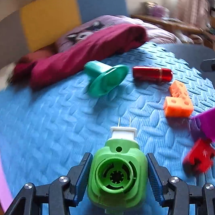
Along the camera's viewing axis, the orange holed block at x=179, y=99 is 15 cm out.
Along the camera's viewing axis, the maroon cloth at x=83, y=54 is 25 cm out.
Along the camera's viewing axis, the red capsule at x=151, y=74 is 20 cm out.
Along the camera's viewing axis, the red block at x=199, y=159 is 10 cm out.
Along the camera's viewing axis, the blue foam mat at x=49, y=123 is 18 cm out.
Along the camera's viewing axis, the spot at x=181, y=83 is 17 cm out.
